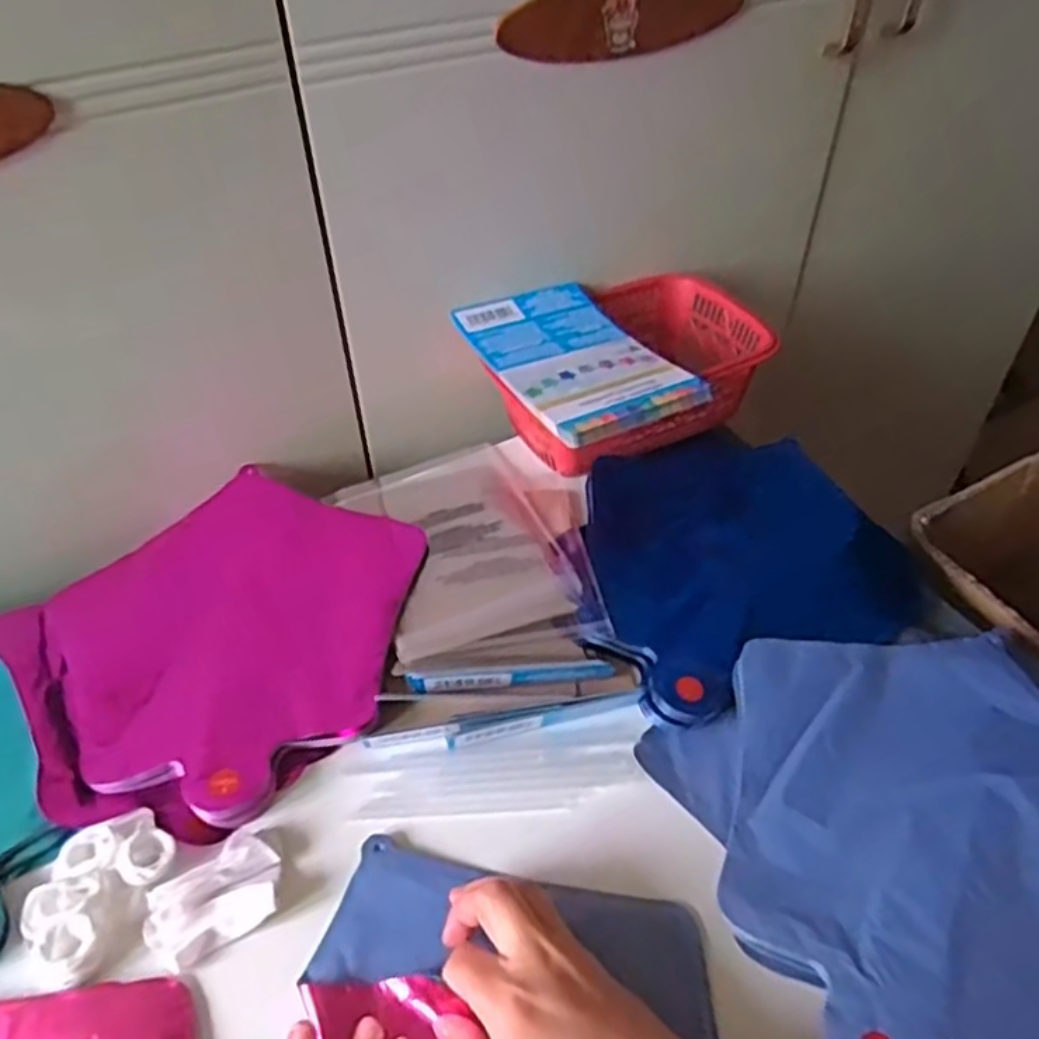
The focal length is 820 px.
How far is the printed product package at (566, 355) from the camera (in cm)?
58.9
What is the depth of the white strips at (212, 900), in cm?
39.3
